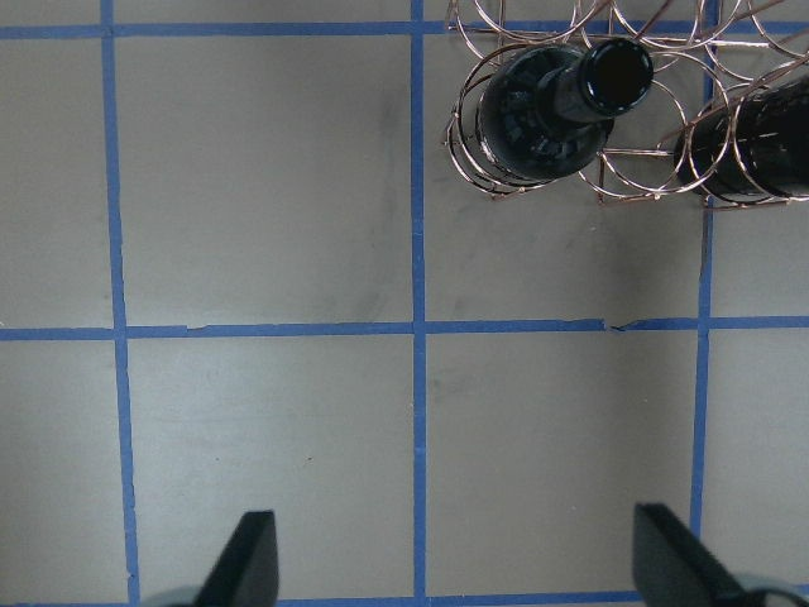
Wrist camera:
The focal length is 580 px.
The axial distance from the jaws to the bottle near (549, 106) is 13 cm.
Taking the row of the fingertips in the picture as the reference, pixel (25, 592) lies below it.
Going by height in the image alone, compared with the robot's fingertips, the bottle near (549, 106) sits higher.
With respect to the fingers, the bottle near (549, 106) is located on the right.
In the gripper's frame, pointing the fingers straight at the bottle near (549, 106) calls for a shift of 5 cm right and 14 cm up.
